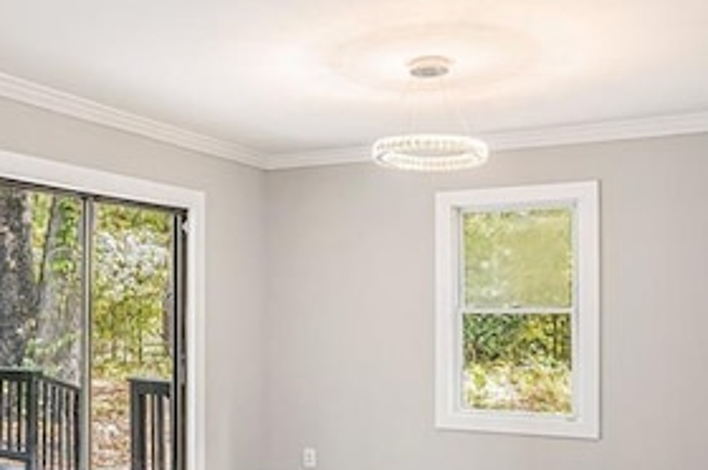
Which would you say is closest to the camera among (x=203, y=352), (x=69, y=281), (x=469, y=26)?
(x=469, y=26)

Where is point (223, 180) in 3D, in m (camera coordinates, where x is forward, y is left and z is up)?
(5.83, 0.89, 0.36)

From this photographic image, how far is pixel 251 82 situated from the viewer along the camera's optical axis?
4.21m

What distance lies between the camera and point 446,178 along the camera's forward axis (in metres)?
5.83

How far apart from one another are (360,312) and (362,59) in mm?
2492

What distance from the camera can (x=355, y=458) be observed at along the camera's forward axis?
5.96 m

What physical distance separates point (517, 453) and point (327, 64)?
2.91 metres

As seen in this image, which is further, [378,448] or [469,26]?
[378,448]

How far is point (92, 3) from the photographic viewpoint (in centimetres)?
306

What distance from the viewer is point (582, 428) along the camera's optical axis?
17.8ft

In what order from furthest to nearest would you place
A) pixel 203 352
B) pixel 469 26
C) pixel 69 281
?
pixel 203 352 > pixel 69 281 > pixel 469 26

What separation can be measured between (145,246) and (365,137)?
5.14ft

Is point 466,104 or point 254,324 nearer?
point 466,104

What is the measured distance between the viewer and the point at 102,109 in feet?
15.1

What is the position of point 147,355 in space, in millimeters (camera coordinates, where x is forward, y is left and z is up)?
(5153, 1261, -733)

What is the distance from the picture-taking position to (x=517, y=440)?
5.58 m

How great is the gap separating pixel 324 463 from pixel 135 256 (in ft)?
6.89

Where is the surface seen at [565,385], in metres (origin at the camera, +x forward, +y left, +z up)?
(5.56, -1.27, -0.94)

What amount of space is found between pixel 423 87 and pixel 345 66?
0.56 m

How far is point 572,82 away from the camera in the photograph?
4.46m

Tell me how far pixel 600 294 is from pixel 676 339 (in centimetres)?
48

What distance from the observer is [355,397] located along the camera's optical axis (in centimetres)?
598

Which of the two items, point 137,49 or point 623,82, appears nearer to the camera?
point 137,49
